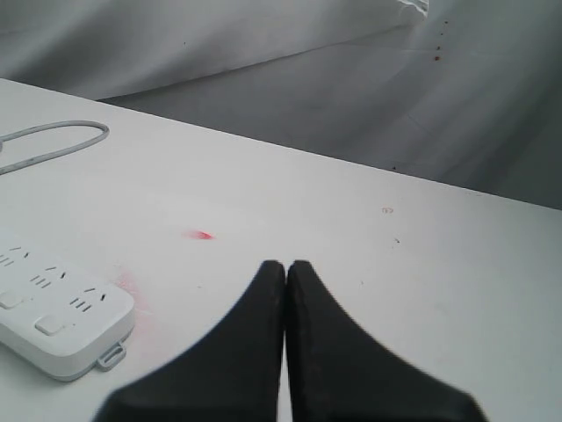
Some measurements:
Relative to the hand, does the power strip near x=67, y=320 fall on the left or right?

left

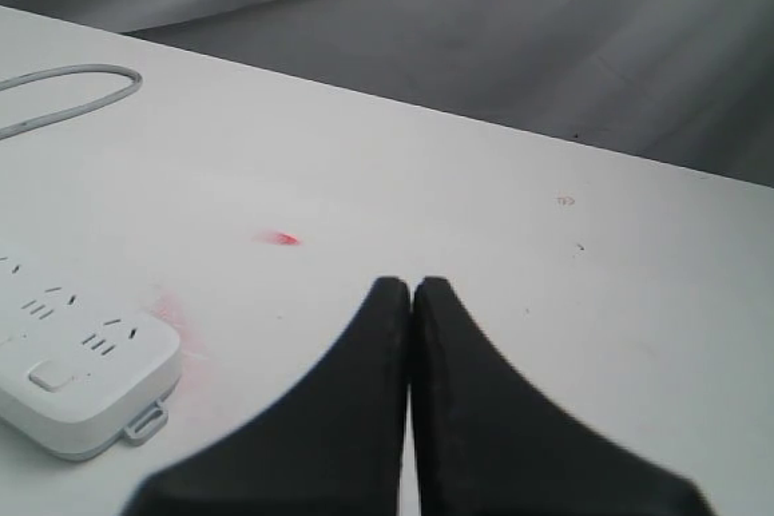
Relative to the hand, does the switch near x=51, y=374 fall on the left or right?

left

